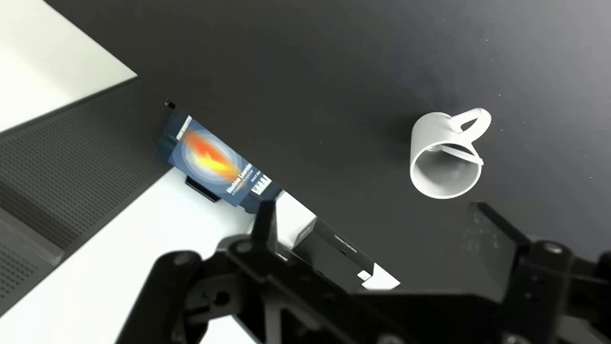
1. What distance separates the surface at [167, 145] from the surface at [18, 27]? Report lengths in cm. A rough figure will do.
58
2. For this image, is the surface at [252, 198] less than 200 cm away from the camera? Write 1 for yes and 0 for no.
1
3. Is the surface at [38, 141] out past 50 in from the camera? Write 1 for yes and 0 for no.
0
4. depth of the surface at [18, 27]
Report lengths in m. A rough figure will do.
1.04
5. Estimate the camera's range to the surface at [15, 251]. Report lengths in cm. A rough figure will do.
68
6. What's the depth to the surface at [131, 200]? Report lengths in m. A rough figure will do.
0.89
